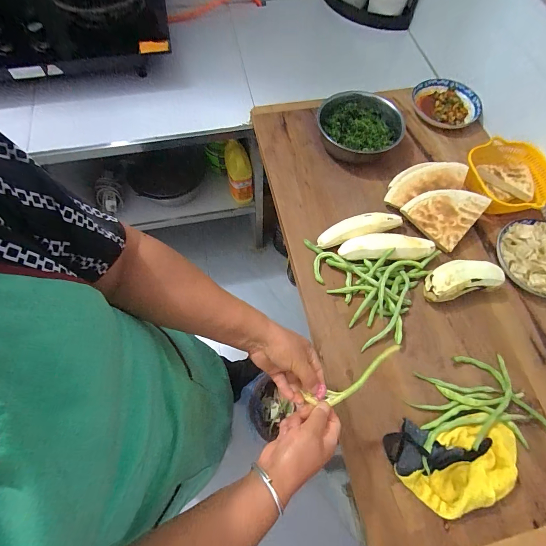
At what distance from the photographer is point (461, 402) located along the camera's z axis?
0.523 meters

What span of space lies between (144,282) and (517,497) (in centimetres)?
62.8

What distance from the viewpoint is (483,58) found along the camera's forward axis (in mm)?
1077

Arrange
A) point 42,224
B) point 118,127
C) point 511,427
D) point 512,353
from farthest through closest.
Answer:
point 118,127
point 512,353
point 511,427
point 42,224

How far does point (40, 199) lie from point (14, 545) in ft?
0.672

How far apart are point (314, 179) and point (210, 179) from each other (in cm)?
52.7

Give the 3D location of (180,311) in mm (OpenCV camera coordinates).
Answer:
(-107, 44, 357)

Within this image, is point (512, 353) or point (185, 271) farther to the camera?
point (512, 353)

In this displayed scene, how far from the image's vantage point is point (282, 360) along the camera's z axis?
1.307ft

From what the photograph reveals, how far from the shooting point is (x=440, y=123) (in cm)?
79.1

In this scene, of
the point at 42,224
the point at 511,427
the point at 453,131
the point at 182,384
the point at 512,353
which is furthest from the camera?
the point at 453,131

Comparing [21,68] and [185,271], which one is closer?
[185,271]

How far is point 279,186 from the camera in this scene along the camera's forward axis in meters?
0.699

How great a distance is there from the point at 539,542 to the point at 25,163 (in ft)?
2.524

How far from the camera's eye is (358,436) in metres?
0.510

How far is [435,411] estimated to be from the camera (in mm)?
517

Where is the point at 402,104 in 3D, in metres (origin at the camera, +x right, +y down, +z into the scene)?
(0.359, -0.466, 0.859)

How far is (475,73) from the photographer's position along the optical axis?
113.1cm

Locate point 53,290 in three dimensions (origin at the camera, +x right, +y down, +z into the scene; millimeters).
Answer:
(-144, 12, 204)

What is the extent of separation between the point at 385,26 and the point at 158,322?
45.88 inches

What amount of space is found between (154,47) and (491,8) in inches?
39.00

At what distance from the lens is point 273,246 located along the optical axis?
52.49 inches

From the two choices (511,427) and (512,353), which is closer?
(511,427)
